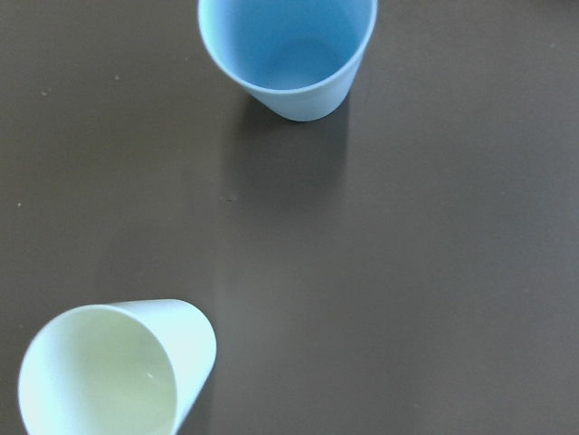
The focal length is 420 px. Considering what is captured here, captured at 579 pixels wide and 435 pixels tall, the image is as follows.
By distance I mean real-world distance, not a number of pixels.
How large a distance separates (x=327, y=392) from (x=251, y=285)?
0.257 feet

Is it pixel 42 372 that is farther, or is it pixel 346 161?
pixel 346 161

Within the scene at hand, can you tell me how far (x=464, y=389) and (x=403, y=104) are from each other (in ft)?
0.554

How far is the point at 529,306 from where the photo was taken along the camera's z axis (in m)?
0.236

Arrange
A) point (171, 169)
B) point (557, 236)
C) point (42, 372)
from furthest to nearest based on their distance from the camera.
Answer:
1. point (171, 169)
2. point (557, 236)
3. point (42, 372)

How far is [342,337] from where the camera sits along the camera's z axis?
249 mm

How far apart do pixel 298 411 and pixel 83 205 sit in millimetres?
190

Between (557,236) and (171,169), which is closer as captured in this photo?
(557,236)

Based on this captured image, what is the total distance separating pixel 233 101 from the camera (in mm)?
266

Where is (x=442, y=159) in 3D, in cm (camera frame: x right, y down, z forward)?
(8.9, -3.3, 24.6)

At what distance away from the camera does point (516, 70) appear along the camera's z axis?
0.243 m

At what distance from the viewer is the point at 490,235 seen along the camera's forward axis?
0.789 feet

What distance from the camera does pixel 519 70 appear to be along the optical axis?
0.242m

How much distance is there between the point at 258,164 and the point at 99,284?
5.12 inches

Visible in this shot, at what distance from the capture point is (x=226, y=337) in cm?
25.9

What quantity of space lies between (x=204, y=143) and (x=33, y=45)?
14.3 cm

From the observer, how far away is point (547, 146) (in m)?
0.238

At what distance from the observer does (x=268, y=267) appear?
0.258m

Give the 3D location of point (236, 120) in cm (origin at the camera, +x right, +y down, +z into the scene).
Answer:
(-3.4, -6.0, 26.5)

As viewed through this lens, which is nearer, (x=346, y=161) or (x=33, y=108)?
(x=346, y=161)

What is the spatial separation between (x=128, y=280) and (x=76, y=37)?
0.168m

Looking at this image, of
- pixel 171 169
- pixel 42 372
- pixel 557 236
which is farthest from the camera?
pixel 171 169

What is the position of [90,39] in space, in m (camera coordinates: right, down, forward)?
(-0.135, -0.119, 0.281)
